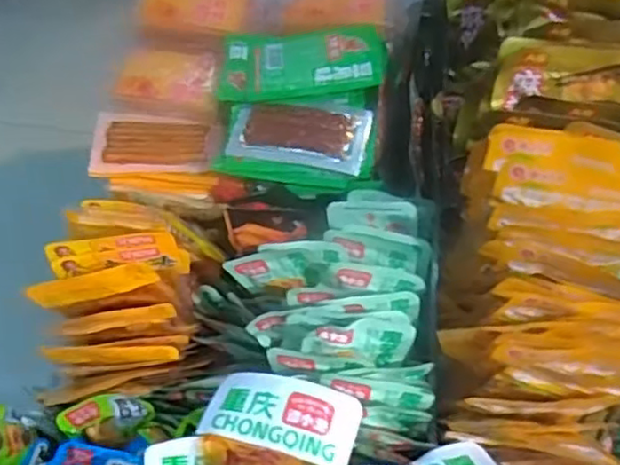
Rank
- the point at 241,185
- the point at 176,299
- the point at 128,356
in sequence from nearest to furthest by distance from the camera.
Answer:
the point at 128,356
the point at 176,299
the point at 241,185

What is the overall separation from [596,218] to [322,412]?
204mm

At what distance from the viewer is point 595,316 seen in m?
0.39

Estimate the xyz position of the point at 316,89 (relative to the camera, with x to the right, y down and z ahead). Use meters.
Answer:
(0.006, -0.121, 0.555)

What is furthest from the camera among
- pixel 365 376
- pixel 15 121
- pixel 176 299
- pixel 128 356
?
pixel 15 121

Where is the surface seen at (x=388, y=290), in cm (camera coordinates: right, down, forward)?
(5.5, 4.0, 45.6)

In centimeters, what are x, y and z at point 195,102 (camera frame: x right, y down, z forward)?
(-10.2, -11.7, 59.0)

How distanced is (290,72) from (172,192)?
0.15 meters

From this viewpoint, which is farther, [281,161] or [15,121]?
[15,121]

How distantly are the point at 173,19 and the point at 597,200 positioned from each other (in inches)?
16.10

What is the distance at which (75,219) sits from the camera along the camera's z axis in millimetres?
518

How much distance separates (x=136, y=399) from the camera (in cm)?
45.2

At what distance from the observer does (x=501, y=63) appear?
473mm

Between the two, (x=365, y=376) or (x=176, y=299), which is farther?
(x=176, y=299)

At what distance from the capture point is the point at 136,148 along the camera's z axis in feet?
1.92

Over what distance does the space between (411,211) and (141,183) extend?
241 millimetres

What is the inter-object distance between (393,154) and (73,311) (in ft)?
0.96

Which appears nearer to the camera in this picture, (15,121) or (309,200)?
(309,200)

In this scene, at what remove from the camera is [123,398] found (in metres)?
0.45

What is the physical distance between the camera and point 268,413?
0.37m

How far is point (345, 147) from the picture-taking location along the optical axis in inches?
21.16

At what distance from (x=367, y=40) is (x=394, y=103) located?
5.9 centimetres

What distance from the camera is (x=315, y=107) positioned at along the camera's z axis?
0.56 meters
